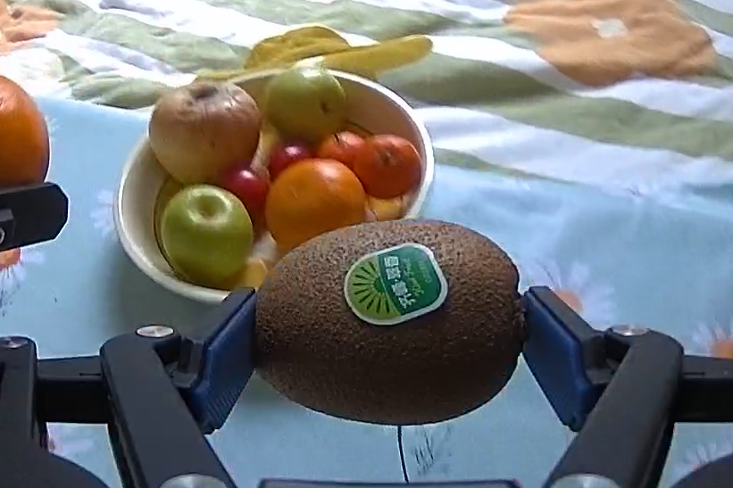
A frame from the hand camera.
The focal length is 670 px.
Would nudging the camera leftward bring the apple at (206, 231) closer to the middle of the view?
yes
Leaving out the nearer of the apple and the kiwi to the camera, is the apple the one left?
yes
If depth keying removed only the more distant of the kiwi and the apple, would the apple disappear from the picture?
yes
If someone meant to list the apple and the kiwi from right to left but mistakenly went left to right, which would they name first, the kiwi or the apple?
the apple
